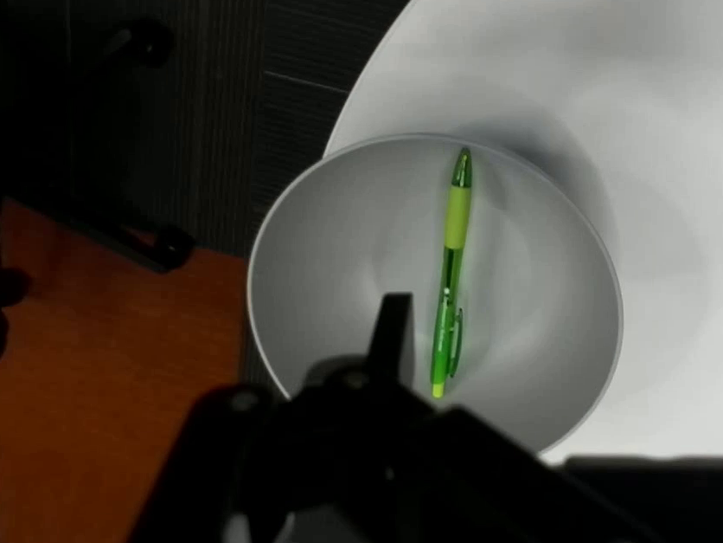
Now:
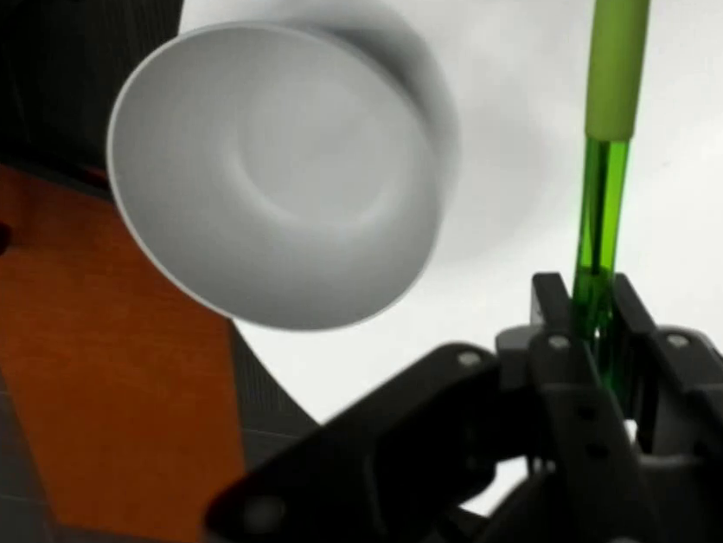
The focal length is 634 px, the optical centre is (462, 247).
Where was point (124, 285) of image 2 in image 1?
[136, 351]
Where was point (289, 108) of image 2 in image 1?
[435, 220]
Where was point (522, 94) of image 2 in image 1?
[693, 237]
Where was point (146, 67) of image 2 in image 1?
[320, 167]
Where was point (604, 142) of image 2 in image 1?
moved
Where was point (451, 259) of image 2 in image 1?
hidden
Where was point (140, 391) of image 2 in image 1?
[127, 465]
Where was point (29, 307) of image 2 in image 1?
[31, 362]
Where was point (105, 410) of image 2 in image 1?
[85, 482]
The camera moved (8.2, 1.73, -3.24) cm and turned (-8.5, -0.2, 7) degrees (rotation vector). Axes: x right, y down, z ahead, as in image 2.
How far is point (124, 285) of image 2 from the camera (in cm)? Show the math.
Match in image 1: (136, 351)
Lens distortion: small
With the camera's turn undone = (136, 351) rotated by (8.5, 0.2, -7) degrees = (154, 294)
Shift in x = 154 - 124 = 30 px
Pixels from centre = 154 - 462 = -308 px
Depth = (focal length * move right - pixels from centre * move ahead) / shift = (634 * 8.2 - (-308) * (-3.24)) / 30 = (5198.8 - 997.92) / 30 = 4200.88 / 30 = 140.0 cm
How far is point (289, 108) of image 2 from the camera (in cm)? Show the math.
Match in image 1: (435, 220)
Lens distortion: small
With the camera's turn undone = (435, 220) rotated by (8.5, 0.2, -7) degrees = (428, 128)
Shift in x = 428 - 289 = 139 px
Pixels from centre = 428 - 462 = -34 px
Depth = (focal length * move right - pixels from centre * move ahead) / shift = (634 * 8.2 - (-34) * (-3.24)) / 139 = (5198.8 - 110.16) / 139 = 5088.64 / 139 = 36.6 cm
